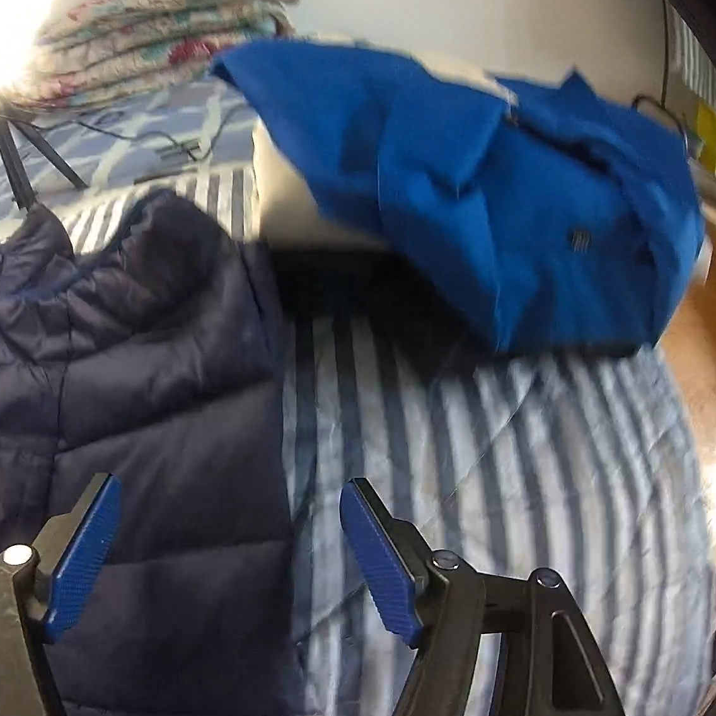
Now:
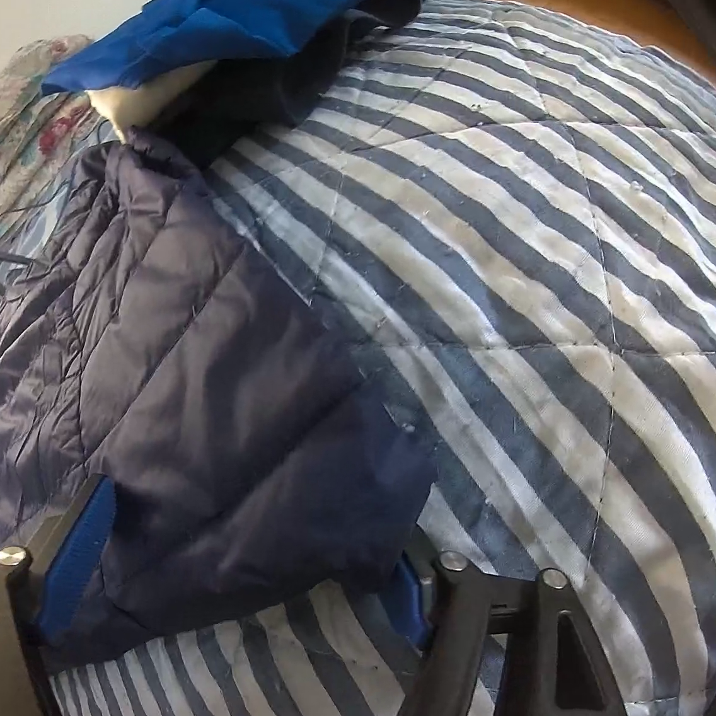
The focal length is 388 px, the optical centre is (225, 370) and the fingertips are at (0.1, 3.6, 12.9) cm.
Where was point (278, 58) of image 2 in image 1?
[485, 341]
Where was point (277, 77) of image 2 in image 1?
[459, 337]
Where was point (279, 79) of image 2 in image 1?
[458, 342]
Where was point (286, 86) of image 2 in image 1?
[456, 351]
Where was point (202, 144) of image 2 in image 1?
[323, 284]
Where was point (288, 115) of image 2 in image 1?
[434, 376]
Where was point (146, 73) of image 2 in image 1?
[347, 210]
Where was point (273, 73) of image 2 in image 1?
[461, 335]
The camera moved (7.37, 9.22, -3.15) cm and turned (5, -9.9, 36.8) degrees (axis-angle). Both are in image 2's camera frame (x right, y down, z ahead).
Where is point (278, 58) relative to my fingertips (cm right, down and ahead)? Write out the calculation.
Match in image 1: (485, 341)
Lens distortion: large, but it has little effect on this depth
With the camera's turn undone = (485, 341) rotated by (-5, 9.9, -36.8) degrees = (513, 183)
Disparity in x = 513 - 278 = 235 px
Pixels from centre = 513 - 225 = 288 px
Depth = (focal length * move right - pixels from centre * move ahead) / disparity = (388 * 7.37 - 288 * (-3.15)) / 235 = (2859.56 - (-907.2)) / 235 = 3766.76 / 235 = 16.0 cm
Right of the camera ~ 2.9 cm
Down from the camera ~ -17.1 cm
Offset = (right, down, depth) - fingertips = (2.9, -17.1, 16.0) - (0.1, 3.6, 12.9) = (2.8, -20.7, 3.1) cm
Between the fingers? no
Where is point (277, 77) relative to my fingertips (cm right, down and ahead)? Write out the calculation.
Match in image 1: (459, 337)
Lens distortion: large, but it has little effect on this depth
With the camera's turn undone = (459, 337) rotated by (-5, 9.9, -36.8) degrees = (485, 198)
Disparity in x = 485 - 277 = 208 px
Pixels from centre = 485 - 225 = 260 px
Depth = (focal length * move right - pixels from centre * move ahead) / disparity = (388 * 7.37 - 260 * (-3.15)) / 208 = (2859.56 - (-819)) / 208 = 3678.56 / 208 = 17.7 cm
Right of the camera ~ 3.0 cm
Down from the camera ~ -17.2 cm
Offset = (right, down, depth) - fingertips = (3.0, -17.2, 17.7) - (0.1, 3.6, 12.9) = (2.9, -20.8, 4.8) cm
Between the fingers? no
